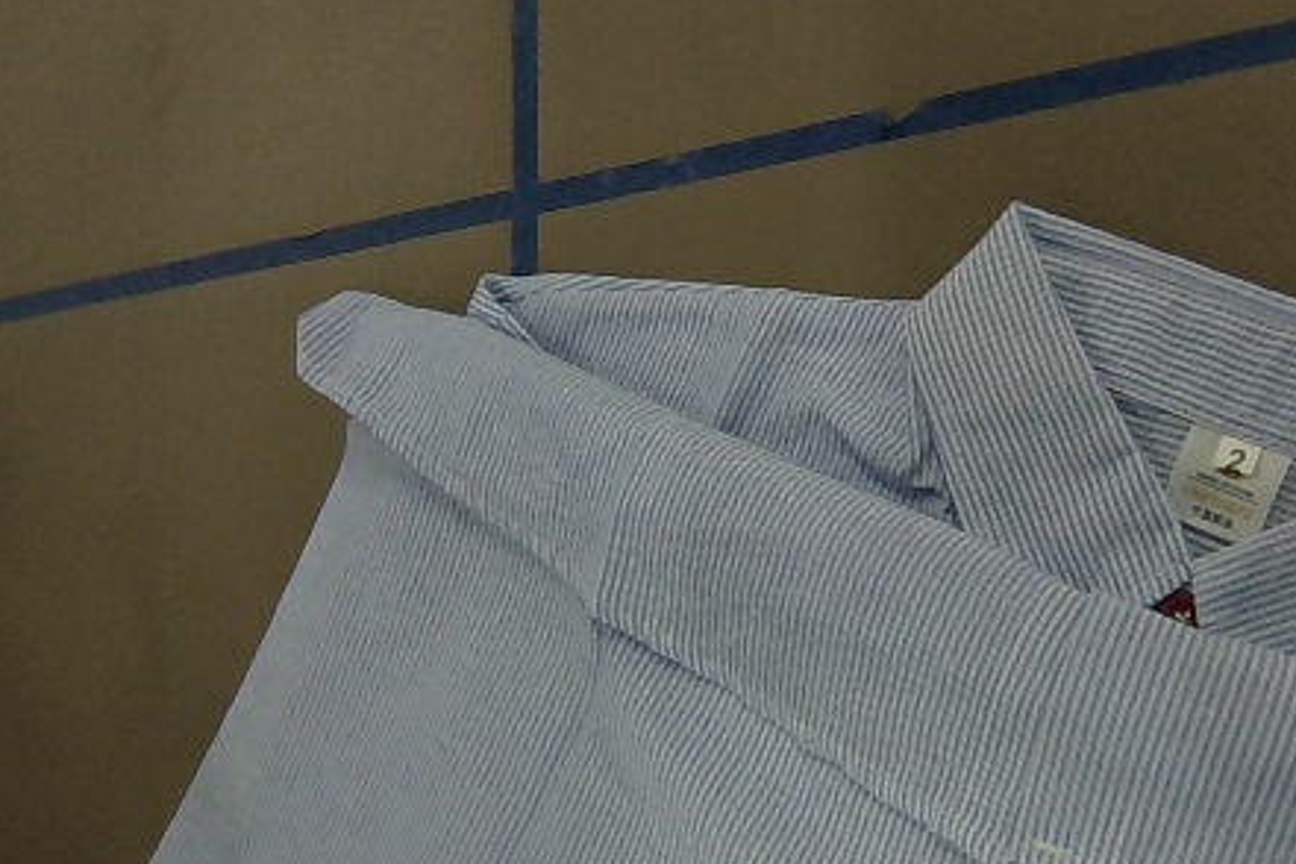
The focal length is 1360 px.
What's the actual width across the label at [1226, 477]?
0.9 in
